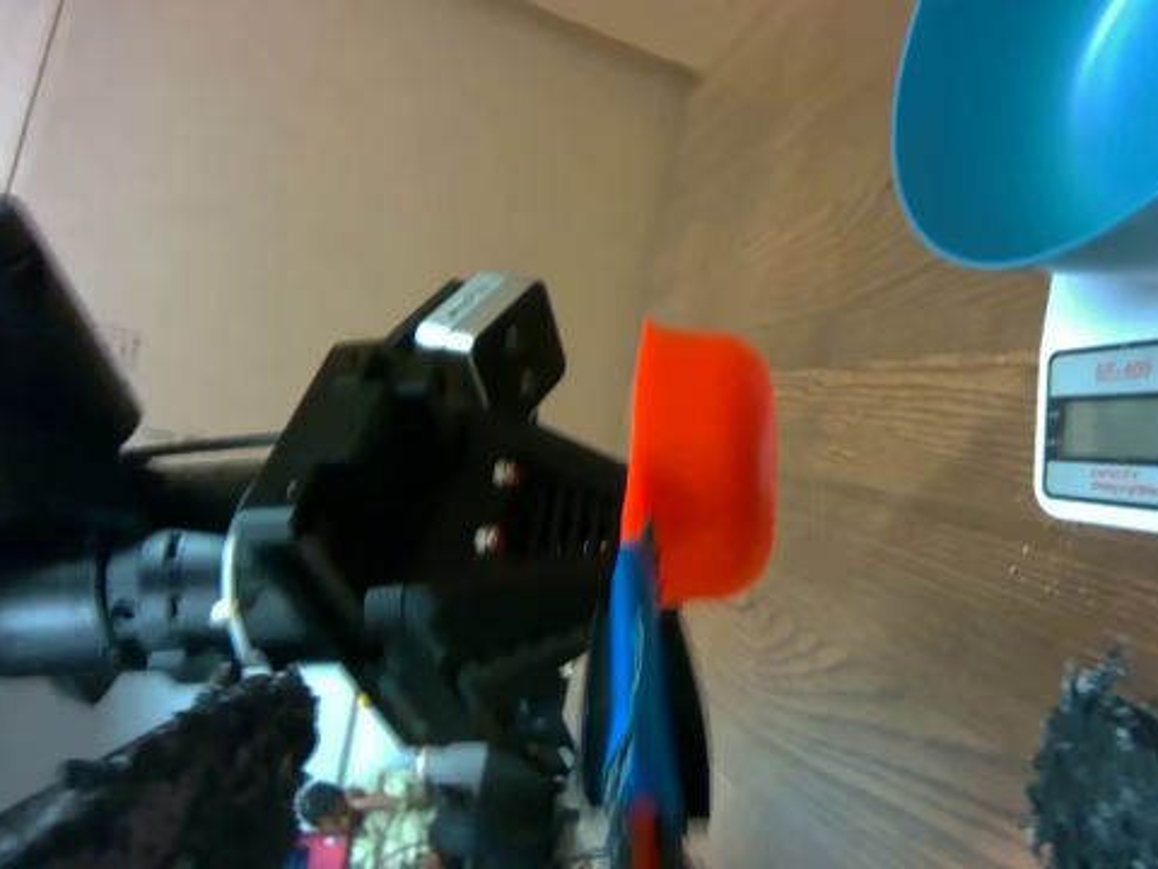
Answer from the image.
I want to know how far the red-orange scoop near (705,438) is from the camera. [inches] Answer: 5.7in
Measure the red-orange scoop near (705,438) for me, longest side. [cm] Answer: 5.4cm
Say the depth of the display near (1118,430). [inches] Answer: 10.6in
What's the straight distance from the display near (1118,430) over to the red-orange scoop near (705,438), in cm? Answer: 19.1cm
